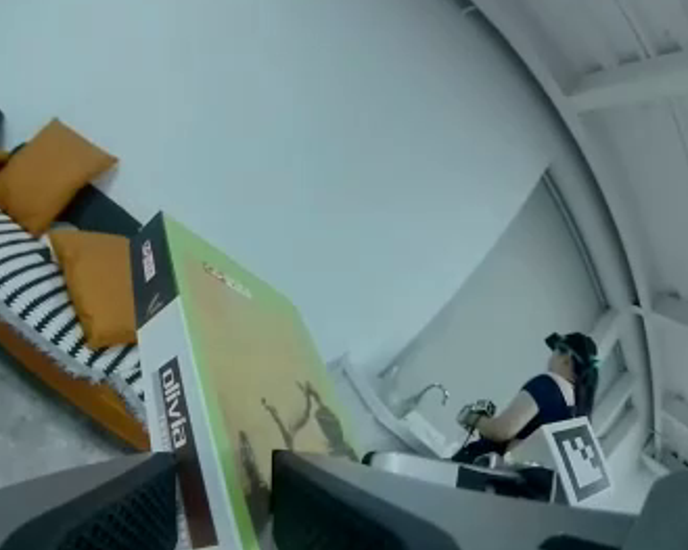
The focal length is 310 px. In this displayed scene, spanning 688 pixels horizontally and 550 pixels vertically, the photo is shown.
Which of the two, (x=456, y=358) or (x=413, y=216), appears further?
(x=456, y=358)

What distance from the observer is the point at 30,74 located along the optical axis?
101.6cm

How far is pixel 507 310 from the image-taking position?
2408 millimetres

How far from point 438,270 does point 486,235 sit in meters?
0.392

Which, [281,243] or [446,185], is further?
[446,185]

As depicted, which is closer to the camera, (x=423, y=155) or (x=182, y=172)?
(x=182, y=172)

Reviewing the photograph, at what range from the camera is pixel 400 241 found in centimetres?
183.9

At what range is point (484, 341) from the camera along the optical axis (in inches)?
94.44

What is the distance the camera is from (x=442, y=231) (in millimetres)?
1911

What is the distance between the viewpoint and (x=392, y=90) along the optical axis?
169.6cm

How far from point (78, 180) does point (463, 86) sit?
7.064 feet

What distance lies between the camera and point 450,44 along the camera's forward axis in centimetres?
177.2

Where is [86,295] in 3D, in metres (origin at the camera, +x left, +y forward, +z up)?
(0.836, 0.809, -0.060)

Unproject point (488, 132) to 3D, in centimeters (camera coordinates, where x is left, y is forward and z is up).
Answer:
(-90.1, 191.3, 83.7)

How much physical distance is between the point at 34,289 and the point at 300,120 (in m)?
1.448

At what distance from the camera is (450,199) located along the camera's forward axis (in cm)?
189.6

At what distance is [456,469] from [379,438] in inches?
54.01

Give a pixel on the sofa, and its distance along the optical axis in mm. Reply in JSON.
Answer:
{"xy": [9, 262], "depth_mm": 682}
